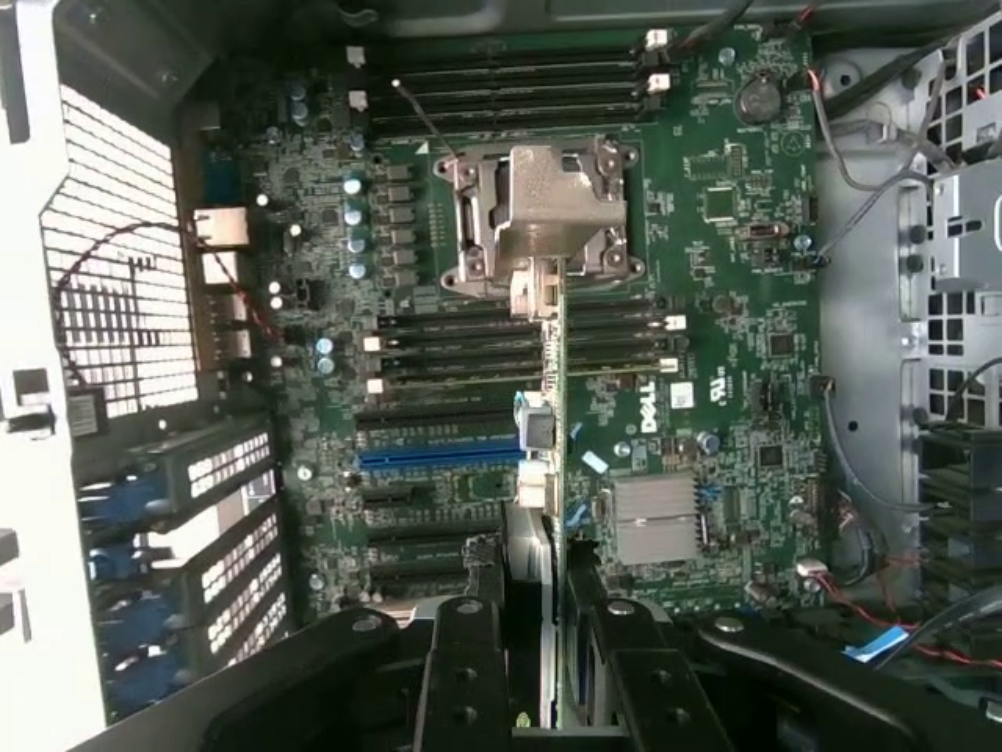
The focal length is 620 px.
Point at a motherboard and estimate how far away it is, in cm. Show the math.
Location: (378, 163)
Endpoints: (274, 338), (818, 314)
Span in the image = √((818 - 274)² + (338 - 314)²) = 545 px
True span ≈ 27.6 cm
Distance from the camera = focal length · true span / span in the image = 620 · 27.6 / 545 = 31.4 cm
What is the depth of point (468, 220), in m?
0.31
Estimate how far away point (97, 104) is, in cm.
21.7
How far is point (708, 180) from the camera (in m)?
0.31
